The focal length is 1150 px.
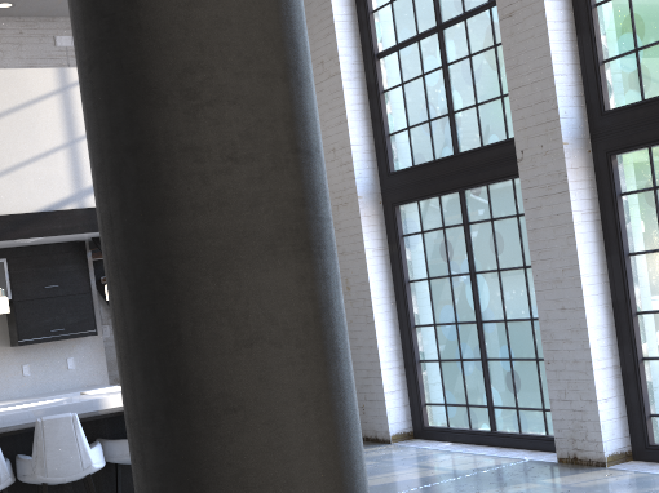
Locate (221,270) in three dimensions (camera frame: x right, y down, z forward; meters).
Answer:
(-0.22, 0.05, 2.41)

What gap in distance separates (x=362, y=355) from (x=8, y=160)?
12.5ft

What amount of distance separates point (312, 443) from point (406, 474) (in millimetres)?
6614

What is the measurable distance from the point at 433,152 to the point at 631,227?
2.53 metres

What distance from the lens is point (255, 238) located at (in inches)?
95.7

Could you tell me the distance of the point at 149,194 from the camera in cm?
244

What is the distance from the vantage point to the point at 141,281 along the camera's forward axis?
8.08 feet

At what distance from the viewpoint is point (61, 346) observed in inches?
443

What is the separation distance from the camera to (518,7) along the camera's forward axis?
27.4 feet

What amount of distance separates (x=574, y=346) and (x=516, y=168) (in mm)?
1600

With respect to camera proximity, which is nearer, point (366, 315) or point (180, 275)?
point (180, 275)

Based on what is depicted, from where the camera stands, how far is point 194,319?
7.92 feet

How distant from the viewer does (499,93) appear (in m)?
9.17

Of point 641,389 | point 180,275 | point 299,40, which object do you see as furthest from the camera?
point 641,389

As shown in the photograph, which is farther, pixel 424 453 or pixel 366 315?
pixel 366 315

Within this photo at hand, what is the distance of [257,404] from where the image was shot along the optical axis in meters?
2.41

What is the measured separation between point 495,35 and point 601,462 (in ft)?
11.4

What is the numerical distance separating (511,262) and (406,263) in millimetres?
1605

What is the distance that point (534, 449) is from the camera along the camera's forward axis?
9120 millimetres

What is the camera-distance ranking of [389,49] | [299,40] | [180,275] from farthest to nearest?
1. [389,49]
2. [299,40]
3. [180,275]

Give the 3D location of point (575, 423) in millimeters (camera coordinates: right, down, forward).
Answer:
(1796, 1298, 8223)

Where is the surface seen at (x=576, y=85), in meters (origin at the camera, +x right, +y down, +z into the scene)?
(1.78, -1.16, 8.15)

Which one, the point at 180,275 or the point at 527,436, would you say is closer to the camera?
the point at 180,275
